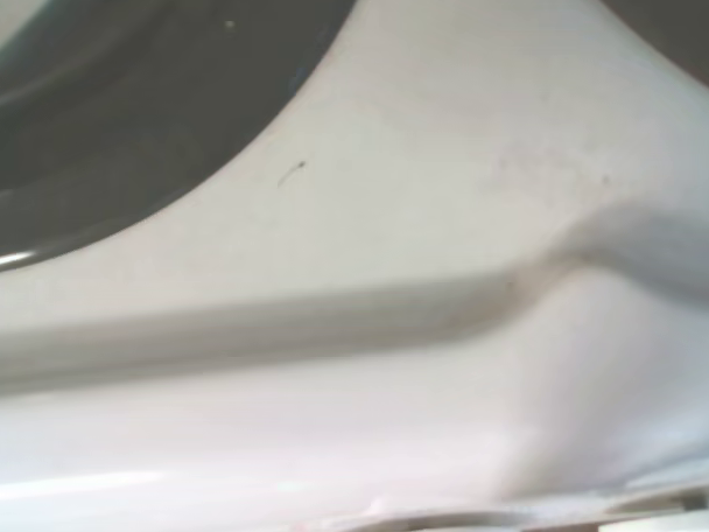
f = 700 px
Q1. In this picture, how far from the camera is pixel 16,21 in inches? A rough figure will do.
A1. 5 inches

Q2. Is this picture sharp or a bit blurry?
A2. A bit blurry

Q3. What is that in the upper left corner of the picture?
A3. A dark, glossy rounded object

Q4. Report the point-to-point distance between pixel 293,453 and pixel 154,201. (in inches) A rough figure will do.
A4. 2 inches

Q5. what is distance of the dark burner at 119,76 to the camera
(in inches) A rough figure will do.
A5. 5 inches

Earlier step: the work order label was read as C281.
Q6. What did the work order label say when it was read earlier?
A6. The work order label was read as C281.

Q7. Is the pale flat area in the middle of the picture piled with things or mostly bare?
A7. It is mostly bare, with just a few small specks or marks on it.

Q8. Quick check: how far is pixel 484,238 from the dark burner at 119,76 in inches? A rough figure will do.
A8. 3 inches

